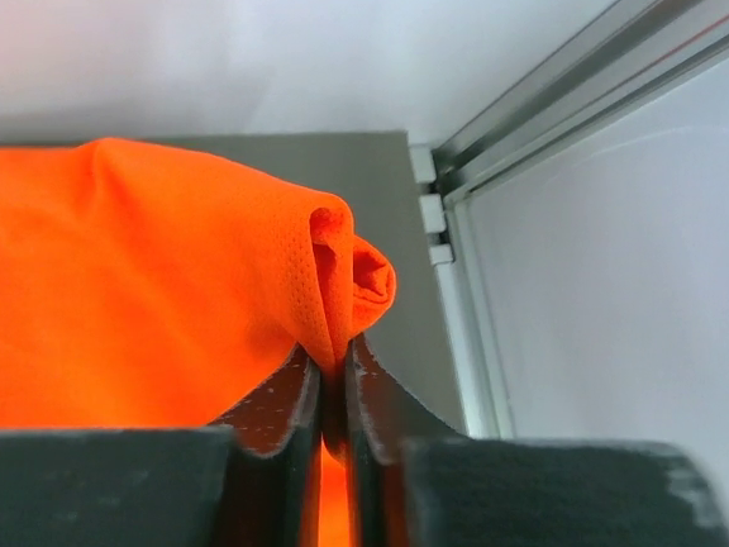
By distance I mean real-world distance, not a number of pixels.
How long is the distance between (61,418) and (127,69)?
12.2 centimetres

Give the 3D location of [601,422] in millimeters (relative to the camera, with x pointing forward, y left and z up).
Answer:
(220, -104, -65)

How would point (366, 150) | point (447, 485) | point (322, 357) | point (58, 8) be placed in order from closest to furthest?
1. point (447, 485)
2. point (322, 357)
3. point (58, 8)
4. point (366, 150)

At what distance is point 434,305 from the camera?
0.252 m

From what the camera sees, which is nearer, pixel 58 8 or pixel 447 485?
pixel 447 485

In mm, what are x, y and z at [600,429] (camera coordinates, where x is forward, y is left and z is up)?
(222, -104, -69)

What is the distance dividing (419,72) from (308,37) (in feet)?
0.186

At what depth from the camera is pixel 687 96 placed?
0.177 metres

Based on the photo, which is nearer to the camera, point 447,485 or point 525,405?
point 447,485

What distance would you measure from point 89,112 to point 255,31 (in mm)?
77

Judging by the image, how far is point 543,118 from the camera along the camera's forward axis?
0.226m

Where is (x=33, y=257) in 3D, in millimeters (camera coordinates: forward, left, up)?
(176, 121, 6)

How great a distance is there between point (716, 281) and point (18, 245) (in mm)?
247

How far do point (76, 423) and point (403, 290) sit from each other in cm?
14.9

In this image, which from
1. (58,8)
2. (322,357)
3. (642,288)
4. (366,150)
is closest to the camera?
(322,357)

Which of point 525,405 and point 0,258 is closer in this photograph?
point 0,258

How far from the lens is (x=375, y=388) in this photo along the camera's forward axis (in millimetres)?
97

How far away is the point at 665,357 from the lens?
19.0cm

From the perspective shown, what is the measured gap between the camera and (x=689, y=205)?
178mm

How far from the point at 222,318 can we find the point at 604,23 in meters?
0.180

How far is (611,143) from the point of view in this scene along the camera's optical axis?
0.205m

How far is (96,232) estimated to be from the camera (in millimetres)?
176

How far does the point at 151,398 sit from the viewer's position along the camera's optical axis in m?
0.173
